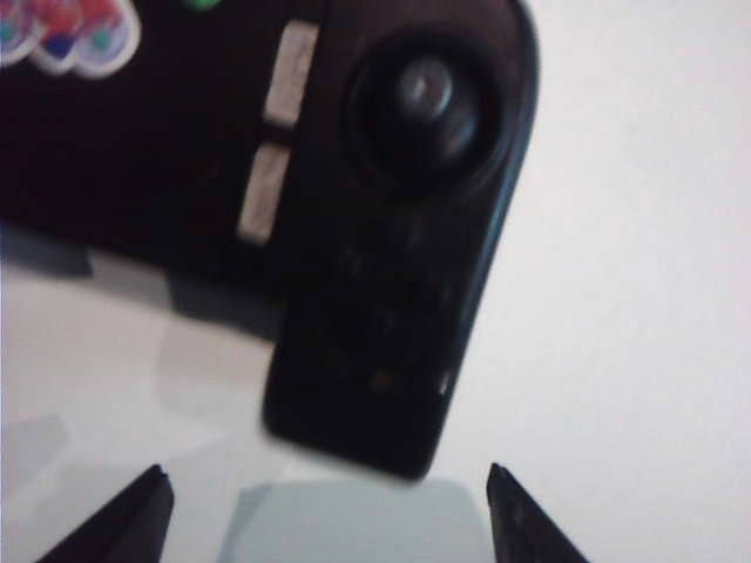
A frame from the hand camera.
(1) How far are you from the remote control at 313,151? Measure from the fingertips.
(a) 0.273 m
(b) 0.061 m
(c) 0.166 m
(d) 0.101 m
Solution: b
